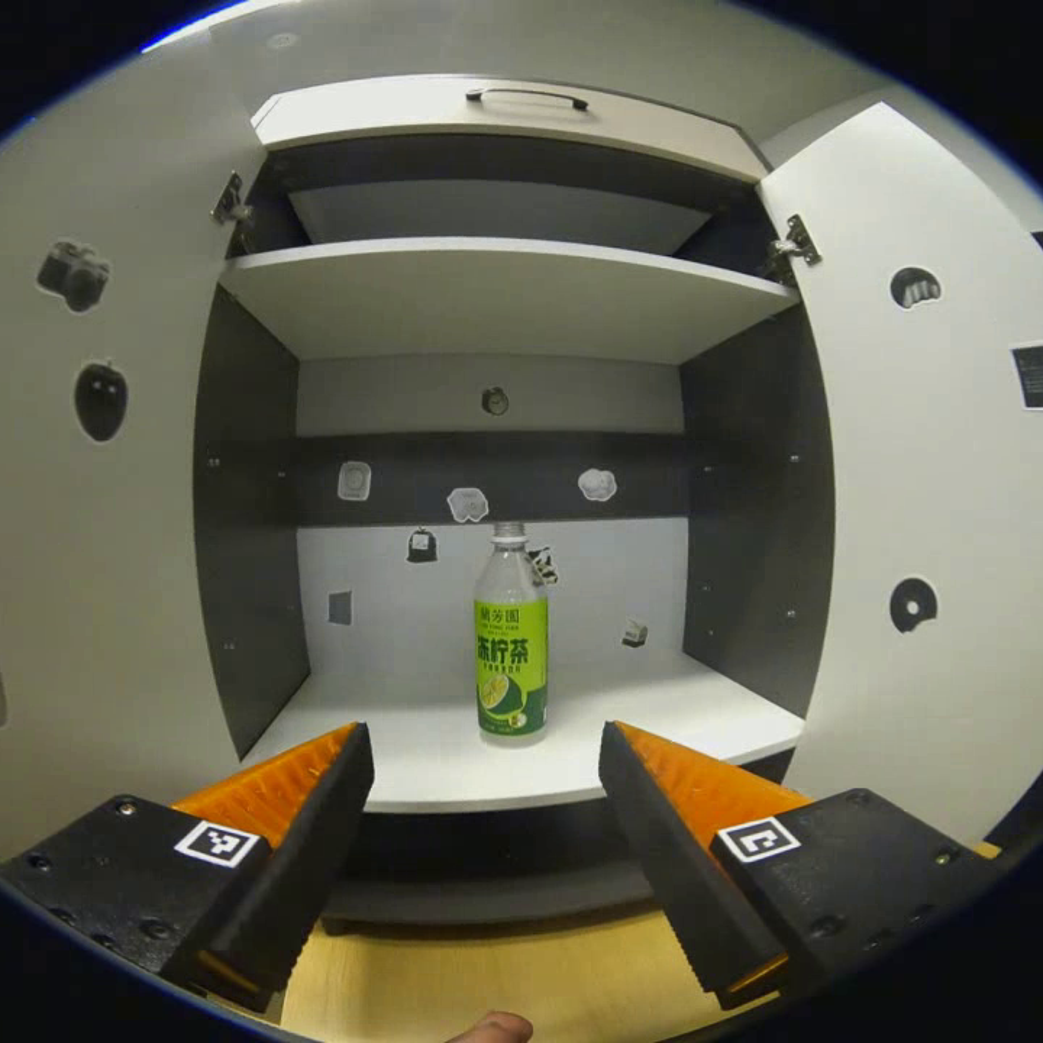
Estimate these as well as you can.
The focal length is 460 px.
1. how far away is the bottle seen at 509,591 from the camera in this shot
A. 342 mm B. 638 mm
A.
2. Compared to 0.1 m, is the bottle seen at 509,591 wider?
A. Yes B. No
B.
